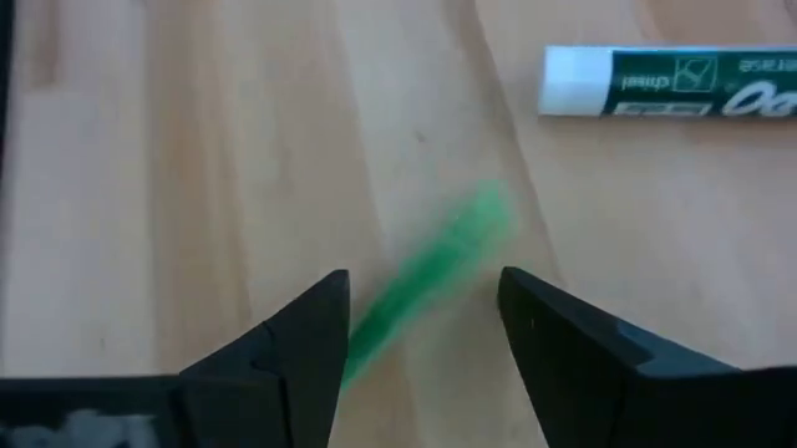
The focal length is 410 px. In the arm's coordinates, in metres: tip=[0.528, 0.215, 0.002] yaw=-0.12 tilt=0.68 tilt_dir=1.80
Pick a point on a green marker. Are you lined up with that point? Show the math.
Green marker: pixel (421, 276)
Where the gripper would land, going straight down: (436, 289)
Error right in the image ≈ -0.003 m
Error up in the image ≈ 0.004 m
Image right, in the arm's axes = (cos(yaw), sin(yaw)) = (cos(-0.12), sin(-0.12)) = (0.993, -0.120)
Image up, in the arm's axes = (-sin(yaw), cos(yaw)) = (0.120, 0.993)
Move = error right · image right + error up · image up = -0.003 · (0.993, -0.120) + 0.004 · (0.120, 0.993) = (-0.002, 0.004) m
Target = tip + move = (0.528, 0.215) + (-0.002, 0.004) = (0.526, 0.219) m
Length of the move = √((-0.002)² + 0.004²) = 0.004 m
Lined up (within 0.02 m)? 0.004 < 0.02, so yes
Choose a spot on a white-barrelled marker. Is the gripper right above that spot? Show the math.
White-barrelled marker: pixel (673, 82)
Where the gripper would land, going straight down: (436, 289)
Error right in the image ≈ 0.061 m
Error up in the image ≈ 0.047 m
Image right, in the arm's axes = (cos(yaw), sin(yaw)) = (cos(-0.12), sin(-0.12)) = (0.993, -0.120)
Image up, in the arm's axes = (-sin(yaw), cos(yaw)) = (0.120, 0.993)
Move = error right · image right + error up · image up = 0.061 · (0.993, -0.120) + 0.047 · (0.120, 0.993) = (0.066, 0.039) m
Target = tip + move = (0.528, 0.215) + (0.066, 0.039) = (0.594, 0.254) m
Length of the move = √(0.066² + 0.039²) = 0.077 m
Lined up (within 0.02 m)? 0.077 ≥ 0.02, so no
